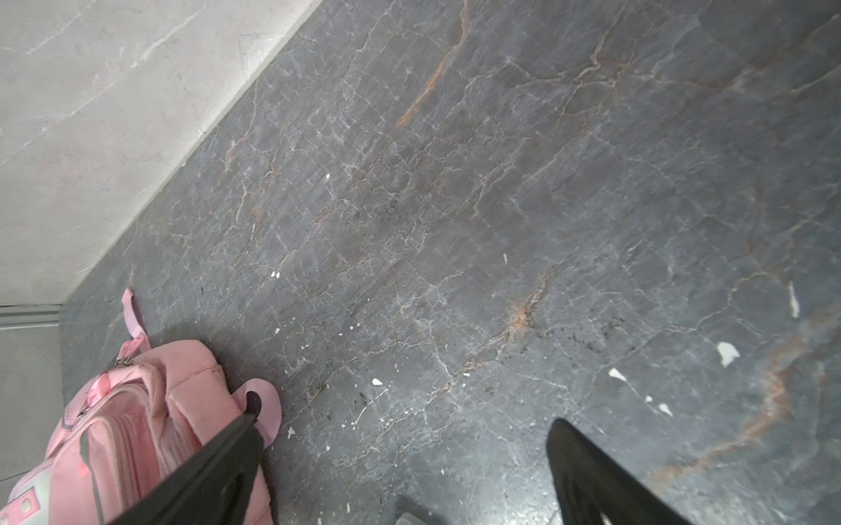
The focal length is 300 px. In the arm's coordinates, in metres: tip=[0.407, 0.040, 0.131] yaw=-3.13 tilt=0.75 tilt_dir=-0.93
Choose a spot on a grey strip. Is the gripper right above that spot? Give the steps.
Grey strip: pixel (83, 438)
Where the gripper would land: (486, 361)
Offset right in the image ≈ -0.387 m
Offset up in the image ≈ -0.092 m
Image right, in the arm's axes = (cos(yaw), sin(yaw)) = (cos(-3.13), sin(-3.13)) = (-1.000, -0.012)
Image up, in the arm's axes = (-sin(yaw), cos(yaw)) = (0.012, -1.000)
Move = offset right × image right + offset up × image up = -0.387 × (-1.000, -0.012) + (-0.092) × (0.012, -1.000) = (0.386, 0.097) m
Target = tip + move = (0.407, 0.040) + (0.386, 0.097) = (0.793, 0.137) m
Length of the move = √(0.386² + 0.097²) = 0.398 m
Lined up (within 0.02 m)? 0.398 ≥ 0.02, so no
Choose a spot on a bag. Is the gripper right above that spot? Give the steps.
Bag: pixel (138, 420)
Where the gripper would land: (486, 361)
Offset right in the image ≈ -0.338 m
Offset up in the image ≈ -0.074 m
Image right, in the arm's axes = (cos(yaw), sin(yaw)) = (cos(-3.13), sin(-3.13)) = (-1.000, -0.012)
Image up, in the arm's axes = (-sin(yaw), cos(yaw)) = (0.012, -1.000)
Move = offset right × image right + offset up × image up = -0.338 × (-1.000, -0.012) + (-0.074) × (0.012, -1.000) = (0.337, 0.078) m
Target = tip + move = (0.407, 0.040) + (0.337, 0.078) = (0.744, 0.118) m
Length of the move = √(0.337² + 0.078²) = 0.346 m
Lined up (within 0.02 m)? 0.346 ≥ 0.02, so no
